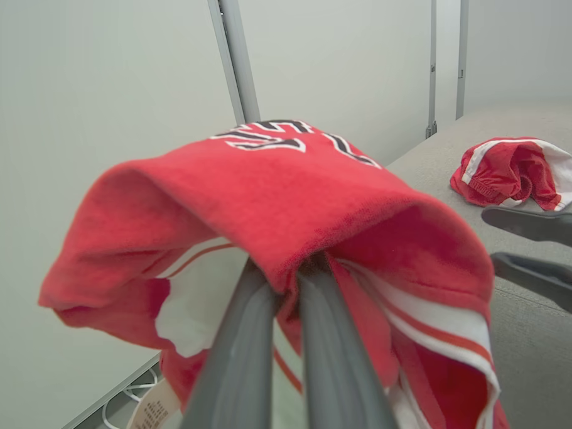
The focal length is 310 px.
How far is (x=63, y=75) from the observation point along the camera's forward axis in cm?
48.7

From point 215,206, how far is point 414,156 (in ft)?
2.574

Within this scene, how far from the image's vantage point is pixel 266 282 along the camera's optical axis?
7.4cm

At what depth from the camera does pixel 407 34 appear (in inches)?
46.50

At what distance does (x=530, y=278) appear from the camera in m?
0.111

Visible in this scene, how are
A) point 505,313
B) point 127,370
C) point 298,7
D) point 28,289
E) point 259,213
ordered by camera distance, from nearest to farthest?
point 259,213, point 505,313, point 28,289, point 127,370, point 298,7

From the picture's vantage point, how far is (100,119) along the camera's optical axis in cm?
54.0

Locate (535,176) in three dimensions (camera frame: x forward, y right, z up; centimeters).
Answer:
(45.2, 38.7, 5.9)

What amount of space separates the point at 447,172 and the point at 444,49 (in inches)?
42.51

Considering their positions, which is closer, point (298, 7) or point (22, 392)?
point (22, 392)

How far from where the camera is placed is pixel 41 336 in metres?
0.555

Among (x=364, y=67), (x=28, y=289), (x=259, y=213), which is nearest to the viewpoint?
(x=259, y=213)

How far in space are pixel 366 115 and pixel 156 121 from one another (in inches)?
30.40

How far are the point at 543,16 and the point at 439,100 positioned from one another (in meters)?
0.509

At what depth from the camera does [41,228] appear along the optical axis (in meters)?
0.519

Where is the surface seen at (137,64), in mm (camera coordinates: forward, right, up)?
(559, -277, 280)

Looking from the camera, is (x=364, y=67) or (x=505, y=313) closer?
(x=505, y=313)

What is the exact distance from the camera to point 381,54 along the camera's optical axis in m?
1.086

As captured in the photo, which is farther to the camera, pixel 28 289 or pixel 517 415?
pixel 28 289

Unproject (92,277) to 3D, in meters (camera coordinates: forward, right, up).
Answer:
(0.114, -0.071, -0.023)

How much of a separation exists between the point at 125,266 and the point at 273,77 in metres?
0.766

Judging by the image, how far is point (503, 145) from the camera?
430 mm

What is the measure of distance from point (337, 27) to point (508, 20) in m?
0.775
